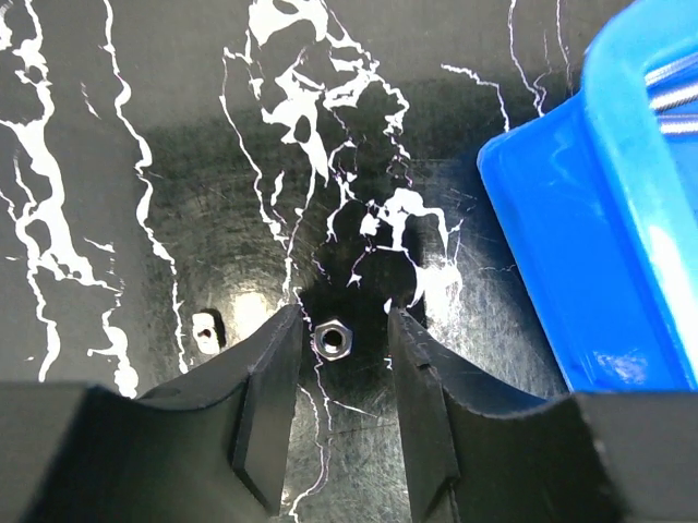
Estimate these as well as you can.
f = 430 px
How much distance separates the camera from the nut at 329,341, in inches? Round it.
6in

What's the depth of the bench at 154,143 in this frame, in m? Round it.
0.15m

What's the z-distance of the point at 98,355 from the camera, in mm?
161mm

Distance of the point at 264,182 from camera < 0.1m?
no

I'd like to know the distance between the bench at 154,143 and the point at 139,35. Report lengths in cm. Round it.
4cm

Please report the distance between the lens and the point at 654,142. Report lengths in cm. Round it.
7cm

